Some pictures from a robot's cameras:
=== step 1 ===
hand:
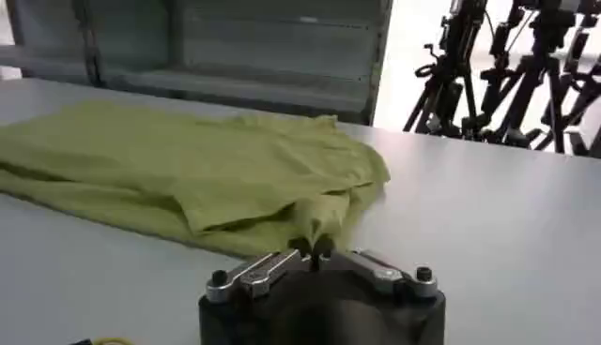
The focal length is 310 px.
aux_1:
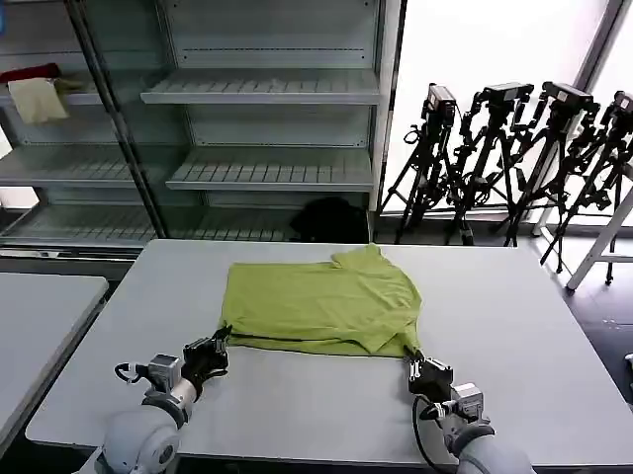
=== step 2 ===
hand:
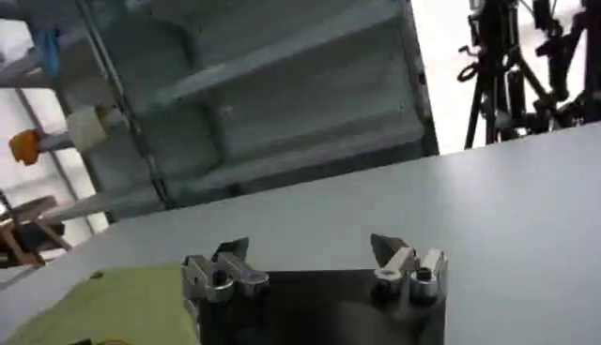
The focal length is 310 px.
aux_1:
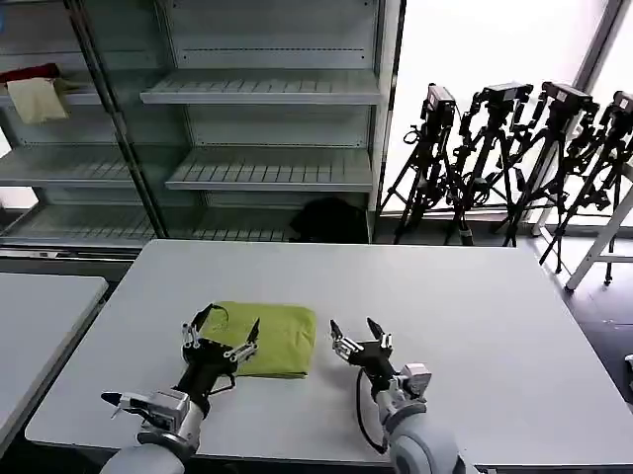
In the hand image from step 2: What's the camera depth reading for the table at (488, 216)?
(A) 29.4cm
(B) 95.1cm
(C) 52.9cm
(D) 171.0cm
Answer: A
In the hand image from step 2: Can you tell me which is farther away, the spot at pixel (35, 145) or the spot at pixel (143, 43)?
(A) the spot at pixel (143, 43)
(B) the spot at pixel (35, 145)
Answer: B
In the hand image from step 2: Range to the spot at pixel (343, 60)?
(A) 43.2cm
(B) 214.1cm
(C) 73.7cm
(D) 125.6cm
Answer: D
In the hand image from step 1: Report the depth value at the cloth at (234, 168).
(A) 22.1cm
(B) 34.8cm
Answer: B
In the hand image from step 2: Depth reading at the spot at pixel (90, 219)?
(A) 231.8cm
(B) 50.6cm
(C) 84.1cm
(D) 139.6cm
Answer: A
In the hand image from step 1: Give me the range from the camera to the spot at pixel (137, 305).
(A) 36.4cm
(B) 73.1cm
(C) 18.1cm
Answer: C
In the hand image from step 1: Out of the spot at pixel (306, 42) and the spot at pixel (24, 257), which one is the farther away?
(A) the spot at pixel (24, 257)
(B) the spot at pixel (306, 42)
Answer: B
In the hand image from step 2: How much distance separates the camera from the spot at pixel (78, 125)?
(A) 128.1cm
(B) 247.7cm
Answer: A
